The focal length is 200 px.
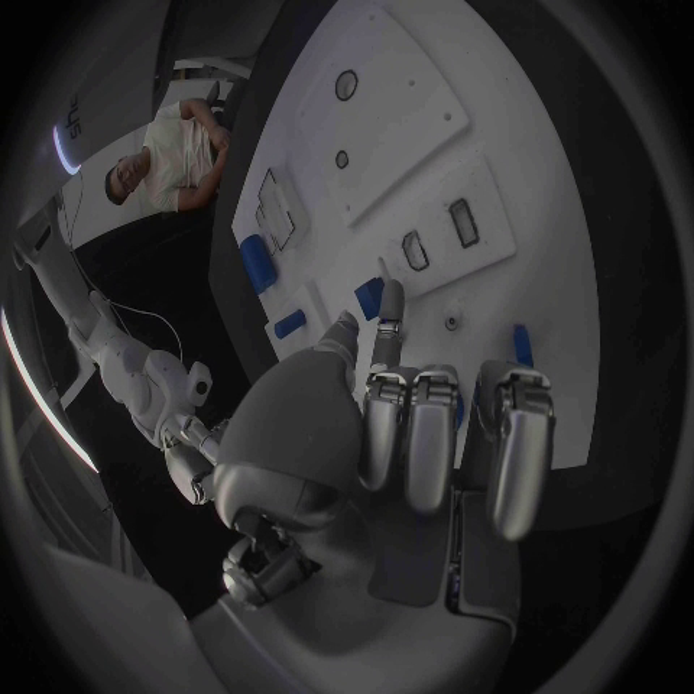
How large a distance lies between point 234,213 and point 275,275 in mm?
151

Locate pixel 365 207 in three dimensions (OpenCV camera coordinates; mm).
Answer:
(12, -86, 137)

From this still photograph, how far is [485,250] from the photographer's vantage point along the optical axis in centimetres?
9.7

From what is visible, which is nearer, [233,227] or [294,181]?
[294,181]

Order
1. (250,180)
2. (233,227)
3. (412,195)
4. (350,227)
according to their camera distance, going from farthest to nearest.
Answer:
(233,227) → (250,180) → (350,227) → (412,195)

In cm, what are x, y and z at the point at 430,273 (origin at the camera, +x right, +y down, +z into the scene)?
(5.5, -4.0, 12.6)

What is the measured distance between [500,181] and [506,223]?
0.022m

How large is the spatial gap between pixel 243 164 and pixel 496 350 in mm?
357

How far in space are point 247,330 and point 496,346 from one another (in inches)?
18.24

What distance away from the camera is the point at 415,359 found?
0.555 ft

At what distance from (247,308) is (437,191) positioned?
38.8 cm

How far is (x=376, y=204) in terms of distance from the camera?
0.134m

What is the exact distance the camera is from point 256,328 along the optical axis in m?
0.388

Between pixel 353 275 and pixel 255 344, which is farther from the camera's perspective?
pixel 255 344

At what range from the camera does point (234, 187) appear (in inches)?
10.04

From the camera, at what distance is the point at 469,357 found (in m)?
0.135

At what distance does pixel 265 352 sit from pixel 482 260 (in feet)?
1.319

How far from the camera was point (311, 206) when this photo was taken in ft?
0.578

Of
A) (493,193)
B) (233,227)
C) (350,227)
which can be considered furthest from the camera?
(233,227)

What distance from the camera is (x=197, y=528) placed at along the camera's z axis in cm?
63.7

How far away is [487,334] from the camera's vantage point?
120mm

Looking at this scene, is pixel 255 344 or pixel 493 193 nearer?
pixel 493 193

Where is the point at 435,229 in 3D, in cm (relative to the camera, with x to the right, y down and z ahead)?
(5.5, -6.1, 11.1)
